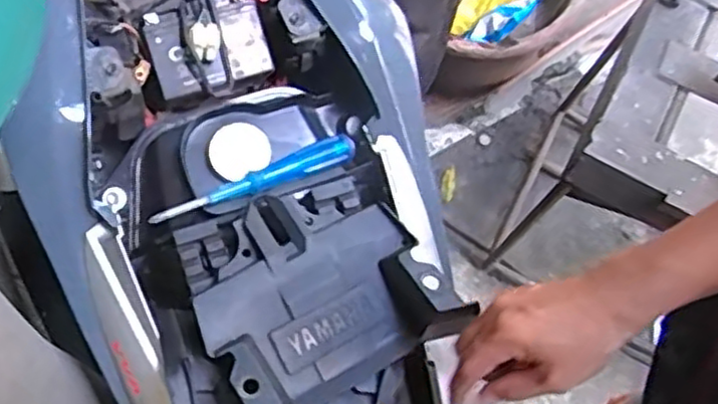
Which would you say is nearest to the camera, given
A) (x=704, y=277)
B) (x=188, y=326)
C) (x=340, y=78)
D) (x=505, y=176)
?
(x=704, y=277)

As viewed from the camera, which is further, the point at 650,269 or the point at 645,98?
the point at 645,98

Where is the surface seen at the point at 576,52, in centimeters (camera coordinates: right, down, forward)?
(48.5, -33.8, 167.2)

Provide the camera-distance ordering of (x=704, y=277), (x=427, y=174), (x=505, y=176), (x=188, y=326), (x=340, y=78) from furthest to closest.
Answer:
(x=505, y=176), (x=427, y=174), (x=340, y=78), (x=188, y=326), (x=704, y=277)

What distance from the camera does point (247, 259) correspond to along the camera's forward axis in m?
0.580

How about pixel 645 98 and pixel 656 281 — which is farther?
pixel 645 98

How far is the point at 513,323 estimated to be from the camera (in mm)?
524

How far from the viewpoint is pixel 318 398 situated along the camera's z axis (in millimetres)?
571

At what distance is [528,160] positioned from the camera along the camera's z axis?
158.1 cm

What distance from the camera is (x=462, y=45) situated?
1302 mm

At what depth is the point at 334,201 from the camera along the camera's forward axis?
0.629 meters

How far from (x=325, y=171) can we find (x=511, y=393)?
23.8 centimetres

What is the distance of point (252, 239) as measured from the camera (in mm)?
587

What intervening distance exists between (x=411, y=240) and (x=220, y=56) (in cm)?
24.2

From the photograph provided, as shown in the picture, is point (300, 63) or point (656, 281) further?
point (300, 63)

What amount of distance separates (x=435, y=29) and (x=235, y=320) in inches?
30.45

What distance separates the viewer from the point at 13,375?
51.6 centimetres

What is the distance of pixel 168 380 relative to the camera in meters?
0.556

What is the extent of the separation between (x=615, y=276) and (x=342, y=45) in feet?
0.949

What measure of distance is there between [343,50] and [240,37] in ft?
0.338

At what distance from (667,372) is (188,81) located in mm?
466

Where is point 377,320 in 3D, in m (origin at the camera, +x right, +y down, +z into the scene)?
(0.013, 0.098, 0.598)

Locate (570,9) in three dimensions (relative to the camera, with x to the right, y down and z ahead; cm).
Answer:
(37.0, -34.2, 131.0)
